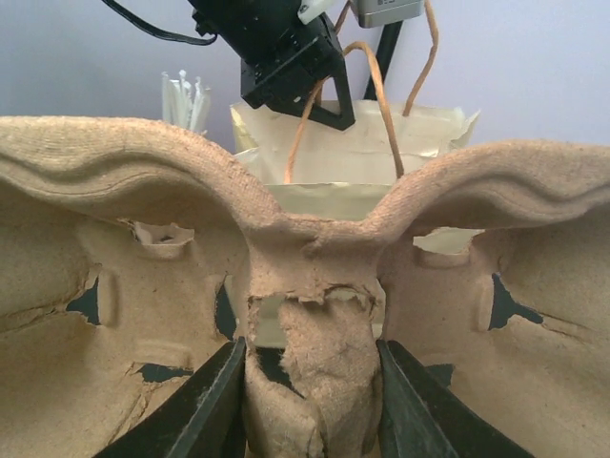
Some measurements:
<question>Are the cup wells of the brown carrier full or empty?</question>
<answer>The wells that can be seen are empty.</answer>
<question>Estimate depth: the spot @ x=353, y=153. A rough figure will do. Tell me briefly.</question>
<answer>The spot @ x=353, y=153 sits 329 mm from the camera.</answer>
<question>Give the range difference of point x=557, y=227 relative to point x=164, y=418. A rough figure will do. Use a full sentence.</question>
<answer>The depth gap between point x=164, y=418 and the farther point x=557, y=227 is 45 mm.</answer>
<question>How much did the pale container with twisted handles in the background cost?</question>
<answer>I can't tell what it cost, because no price is visible in the photo.</answer>
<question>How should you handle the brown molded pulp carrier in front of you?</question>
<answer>Grip it gently and keep it level, since molded pulp can tear or bend if squeezed too hard.</answer>
